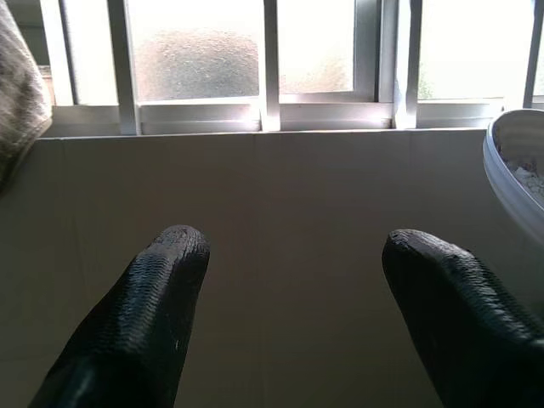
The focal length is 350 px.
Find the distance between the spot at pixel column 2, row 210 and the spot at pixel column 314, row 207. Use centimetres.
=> I get 31.6 centimeters.
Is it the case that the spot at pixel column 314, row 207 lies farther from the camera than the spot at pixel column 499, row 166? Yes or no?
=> Yes.
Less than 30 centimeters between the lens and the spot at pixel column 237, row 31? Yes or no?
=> No.
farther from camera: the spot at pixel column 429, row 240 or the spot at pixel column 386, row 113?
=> It would be the spot at pixel column 386, row 113.
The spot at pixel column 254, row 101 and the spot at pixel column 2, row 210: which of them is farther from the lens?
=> Farther: the spot at pixel column 254, row 101
